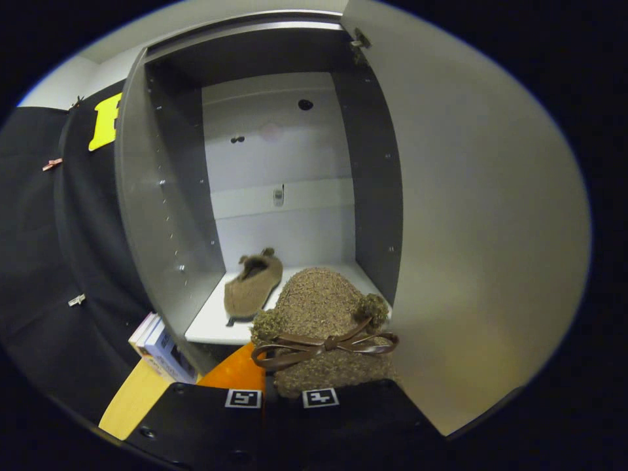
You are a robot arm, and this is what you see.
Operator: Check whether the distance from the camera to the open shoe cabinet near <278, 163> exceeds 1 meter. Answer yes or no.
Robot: No.
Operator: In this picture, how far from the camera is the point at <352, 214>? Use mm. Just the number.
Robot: 533
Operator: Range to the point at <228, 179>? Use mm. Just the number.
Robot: 475
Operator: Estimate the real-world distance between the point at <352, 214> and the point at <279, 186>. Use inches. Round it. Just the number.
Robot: 8
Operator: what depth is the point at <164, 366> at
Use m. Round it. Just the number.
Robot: 0.31
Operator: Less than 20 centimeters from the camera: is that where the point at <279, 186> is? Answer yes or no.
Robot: No.
